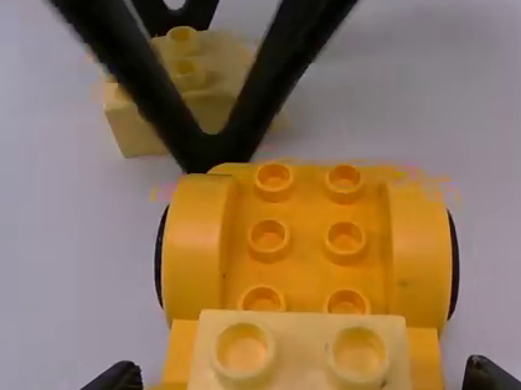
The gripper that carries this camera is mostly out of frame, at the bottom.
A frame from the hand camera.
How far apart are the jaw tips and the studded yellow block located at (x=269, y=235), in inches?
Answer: 1.2 in.
